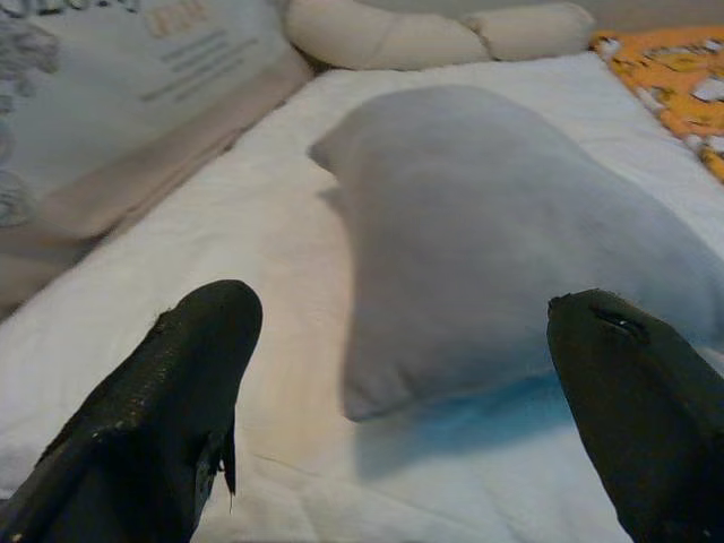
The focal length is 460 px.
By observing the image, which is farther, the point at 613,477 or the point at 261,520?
the point at 261,520

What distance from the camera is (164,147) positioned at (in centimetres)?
70.0

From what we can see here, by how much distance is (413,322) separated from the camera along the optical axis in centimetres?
27.2

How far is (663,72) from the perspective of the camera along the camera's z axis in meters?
0.857

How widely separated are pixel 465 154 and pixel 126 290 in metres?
0.379

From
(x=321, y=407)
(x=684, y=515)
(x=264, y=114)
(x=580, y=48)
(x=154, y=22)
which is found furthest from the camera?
(x=580, y=48)

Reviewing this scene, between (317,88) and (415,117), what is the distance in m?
0.708

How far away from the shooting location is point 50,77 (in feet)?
1.794

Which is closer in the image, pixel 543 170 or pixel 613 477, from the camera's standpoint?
pixel 613 477

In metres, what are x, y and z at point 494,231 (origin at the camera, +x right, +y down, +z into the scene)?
(0.078, -0.024, 0.277)

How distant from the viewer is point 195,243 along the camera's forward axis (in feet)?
1.823

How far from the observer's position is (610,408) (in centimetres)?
7.7

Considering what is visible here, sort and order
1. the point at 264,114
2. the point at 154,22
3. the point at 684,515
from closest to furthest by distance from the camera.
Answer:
the point at 684,515
the point at 154,22
the point at 264,114

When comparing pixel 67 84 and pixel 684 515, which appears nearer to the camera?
pixel 684 515

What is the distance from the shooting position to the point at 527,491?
29.6cm

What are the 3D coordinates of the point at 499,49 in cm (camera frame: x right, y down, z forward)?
(31.1, -51.7, 106.6)

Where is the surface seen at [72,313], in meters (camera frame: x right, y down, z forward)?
(-0.298, 0.043, 0.469)

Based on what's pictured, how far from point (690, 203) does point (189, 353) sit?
0.605 m

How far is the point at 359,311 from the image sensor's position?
306 millimetres

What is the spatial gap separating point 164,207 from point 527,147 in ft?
1.661

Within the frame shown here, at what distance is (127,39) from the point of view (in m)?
0.653

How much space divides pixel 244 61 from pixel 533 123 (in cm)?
70.0

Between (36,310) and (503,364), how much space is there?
0.476 m
